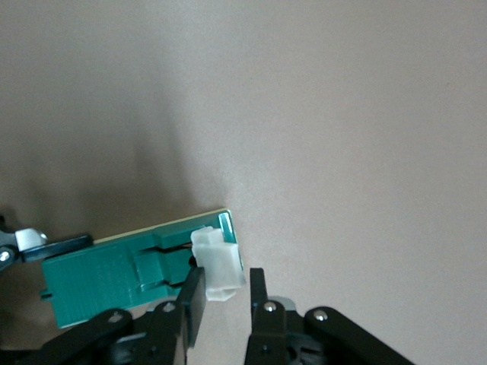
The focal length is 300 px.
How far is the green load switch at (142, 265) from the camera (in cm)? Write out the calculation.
Actual size ≈ 12.2 cm
Edge pixels: (41, 295), (236, 239)
Apparent size = √((236 − 41)² + (295 − 239)²) = 203 px
Depth = focal length × actual size ÷ apparent size = 300 × 12.2 ÷ 203 = 18.0 cm
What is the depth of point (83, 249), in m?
0.180
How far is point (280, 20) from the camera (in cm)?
23.2
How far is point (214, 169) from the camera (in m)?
0.222
